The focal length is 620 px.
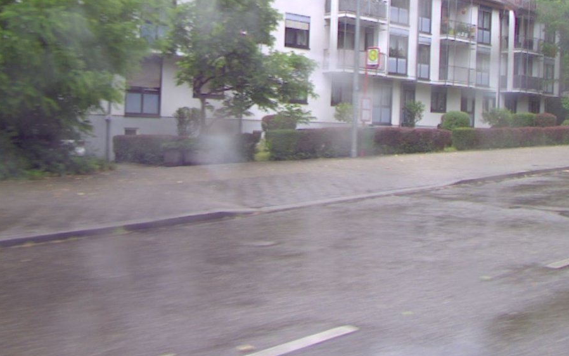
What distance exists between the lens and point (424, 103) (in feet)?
134

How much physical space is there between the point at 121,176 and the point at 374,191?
460 cm

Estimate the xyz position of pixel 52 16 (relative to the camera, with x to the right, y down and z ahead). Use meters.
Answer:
(-4.21, -2.80, 10.76)

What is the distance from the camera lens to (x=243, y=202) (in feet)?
32.1

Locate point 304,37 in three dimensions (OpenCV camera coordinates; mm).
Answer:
(1013, -6907, 31825)

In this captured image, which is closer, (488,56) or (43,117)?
(43,117)

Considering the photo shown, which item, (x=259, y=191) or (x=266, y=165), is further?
(x=266, y=165)

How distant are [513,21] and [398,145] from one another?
2989cm

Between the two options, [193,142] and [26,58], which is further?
[193,142]

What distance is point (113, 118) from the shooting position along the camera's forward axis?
81.4ft

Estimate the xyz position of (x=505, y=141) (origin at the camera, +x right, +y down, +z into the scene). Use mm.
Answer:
(9493, -1572, 28355)

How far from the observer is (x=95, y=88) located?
39.8ft

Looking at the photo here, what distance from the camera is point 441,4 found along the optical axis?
139ft

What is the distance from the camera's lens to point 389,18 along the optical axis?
113 feet

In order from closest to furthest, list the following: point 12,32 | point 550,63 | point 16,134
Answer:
point 12,32, point 16,134, point 550,63

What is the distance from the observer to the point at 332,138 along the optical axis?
63.9 ft

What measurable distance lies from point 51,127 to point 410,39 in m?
26.6

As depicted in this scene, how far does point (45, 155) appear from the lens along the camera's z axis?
12411mm

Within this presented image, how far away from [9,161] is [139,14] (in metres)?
3.77

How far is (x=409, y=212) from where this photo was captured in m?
9.43

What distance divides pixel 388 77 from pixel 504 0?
14195mm

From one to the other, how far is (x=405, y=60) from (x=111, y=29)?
26.1 meters

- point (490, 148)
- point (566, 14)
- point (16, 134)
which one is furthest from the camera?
point (566, 14)
